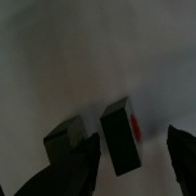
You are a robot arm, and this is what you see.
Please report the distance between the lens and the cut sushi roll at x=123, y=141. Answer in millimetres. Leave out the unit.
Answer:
148
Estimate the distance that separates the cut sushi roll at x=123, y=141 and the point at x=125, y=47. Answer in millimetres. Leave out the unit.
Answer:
67
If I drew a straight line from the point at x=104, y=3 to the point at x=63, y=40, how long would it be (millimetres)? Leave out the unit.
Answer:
45
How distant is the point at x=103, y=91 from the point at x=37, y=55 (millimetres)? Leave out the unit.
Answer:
67
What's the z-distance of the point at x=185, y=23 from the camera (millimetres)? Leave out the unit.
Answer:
169
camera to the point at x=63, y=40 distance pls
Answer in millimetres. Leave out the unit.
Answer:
194
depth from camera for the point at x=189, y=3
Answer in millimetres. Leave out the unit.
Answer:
167
